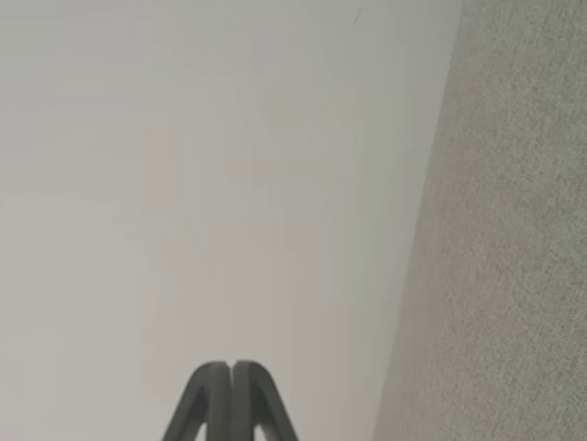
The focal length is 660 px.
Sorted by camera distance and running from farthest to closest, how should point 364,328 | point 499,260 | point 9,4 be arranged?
1. point 364,328
2. point 9,4
3. point 499,260

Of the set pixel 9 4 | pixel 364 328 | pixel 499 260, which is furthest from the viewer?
pixel 364 328

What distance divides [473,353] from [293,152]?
1.149ft

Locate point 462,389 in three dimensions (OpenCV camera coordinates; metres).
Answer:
(0.079, 0.080, 0.315)

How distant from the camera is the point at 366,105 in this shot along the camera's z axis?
62.0 cm

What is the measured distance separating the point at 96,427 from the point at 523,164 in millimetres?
540

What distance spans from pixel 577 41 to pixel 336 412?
0.591 metres

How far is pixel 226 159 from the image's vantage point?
61.2 centimetres

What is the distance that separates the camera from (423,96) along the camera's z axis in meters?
0.624

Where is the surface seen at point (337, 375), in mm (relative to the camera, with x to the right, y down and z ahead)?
(47, 173, 733)

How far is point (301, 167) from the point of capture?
2.070 ft

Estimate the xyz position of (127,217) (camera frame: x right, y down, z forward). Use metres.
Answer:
(-0.158, -0.002, 0.613)

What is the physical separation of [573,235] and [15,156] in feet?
1.594

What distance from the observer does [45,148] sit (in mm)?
575

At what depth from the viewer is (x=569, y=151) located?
0.787 feet

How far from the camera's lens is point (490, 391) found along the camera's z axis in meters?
0.286

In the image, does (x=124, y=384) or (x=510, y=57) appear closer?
(x=510, y=57)

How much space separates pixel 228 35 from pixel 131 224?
194 mm

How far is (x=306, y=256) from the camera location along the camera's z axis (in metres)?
0.668

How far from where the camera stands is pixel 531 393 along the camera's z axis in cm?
25.2

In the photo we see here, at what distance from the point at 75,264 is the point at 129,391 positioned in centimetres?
15.1

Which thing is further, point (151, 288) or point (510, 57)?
point (151, 288)

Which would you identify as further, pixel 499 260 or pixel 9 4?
pixel 9 4
